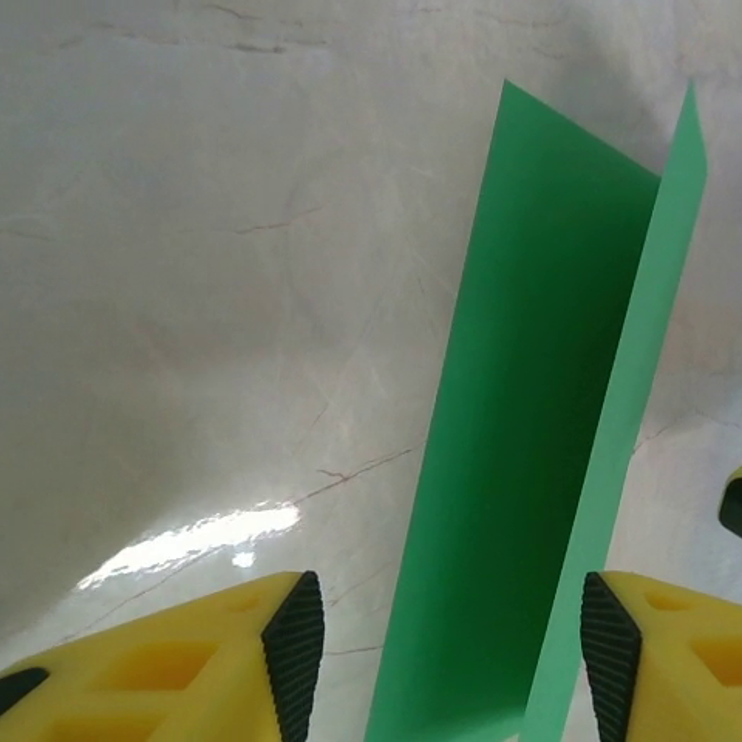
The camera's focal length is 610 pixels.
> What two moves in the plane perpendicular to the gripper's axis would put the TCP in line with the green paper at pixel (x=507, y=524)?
Right by 1.7cm and down by 4.2cm
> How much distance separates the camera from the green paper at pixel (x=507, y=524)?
17.2cm
